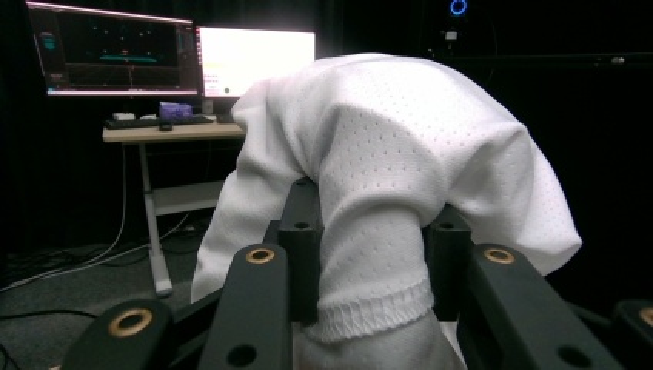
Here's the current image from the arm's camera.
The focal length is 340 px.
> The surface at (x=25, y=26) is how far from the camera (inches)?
Measured from the camera, the surface at (x=25, y=26) is 49.5 in away.
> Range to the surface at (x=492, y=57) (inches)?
The surface at (x=492, y=57) sits 44.8 in from the camera.
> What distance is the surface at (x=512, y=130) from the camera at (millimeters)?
From where the picture was taken, the surface at (x=512, y=130) is about 86 mm away.
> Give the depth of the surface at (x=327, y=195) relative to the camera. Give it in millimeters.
The range from the camera to the surface at (x=327, y=195) is 86 mm.
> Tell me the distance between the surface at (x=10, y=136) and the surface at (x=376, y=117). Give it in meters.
distance from the surface at (x=10, y=136) to the surface at (x=376, y=117) is roughly 1.983 m
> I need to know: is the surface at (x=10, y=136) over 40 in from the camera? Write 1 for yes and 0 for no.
1
